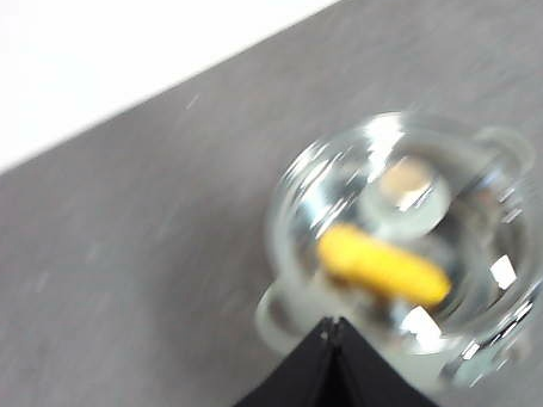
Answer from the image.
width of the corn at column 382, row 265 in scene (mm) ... 51
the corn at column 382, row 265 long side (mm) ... 135
